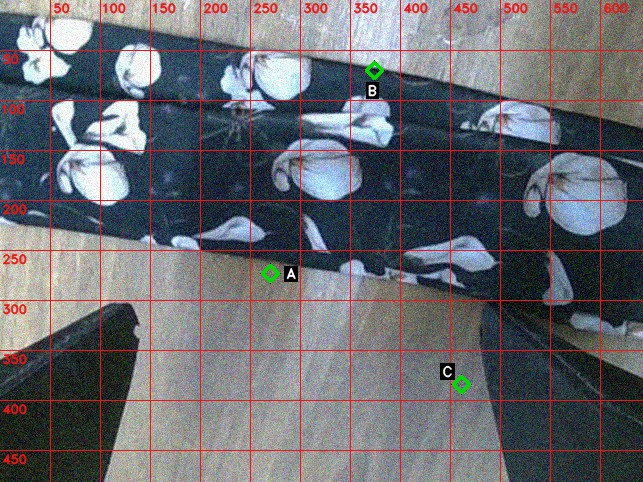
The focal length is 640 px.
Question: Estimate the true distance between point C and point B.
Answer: Straight line: 8 cm.

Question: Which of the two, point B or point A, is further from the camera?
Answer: Point A, it's more distant.

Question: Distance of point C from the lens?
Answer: Close to 16 cm.

